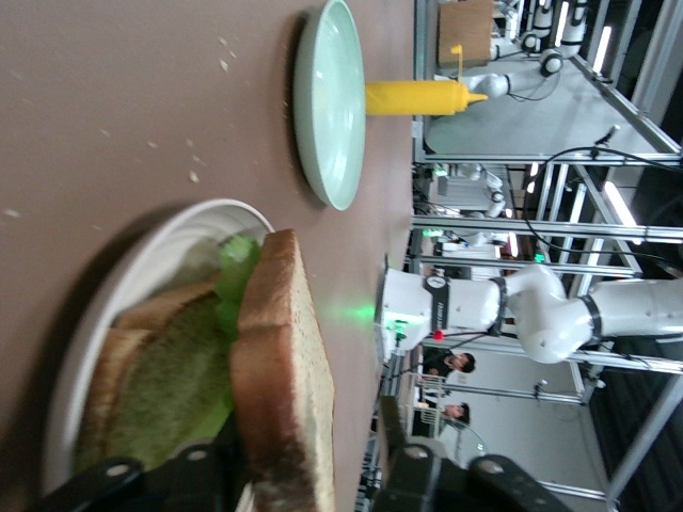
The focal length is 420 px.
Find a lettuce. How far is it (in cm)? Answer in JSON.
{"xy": [229, 261], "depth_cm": 21.7}
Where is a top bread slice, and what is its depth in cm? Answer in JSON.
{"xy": [283, 364], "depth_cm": 12.9}
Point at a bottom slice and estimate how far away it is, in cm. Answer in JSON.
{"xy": [161, 304], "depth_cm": 19.6}
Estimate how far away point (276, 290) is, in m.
0.162
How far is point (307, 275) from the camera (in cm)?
44.2
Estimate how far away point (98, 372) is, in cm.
15.5
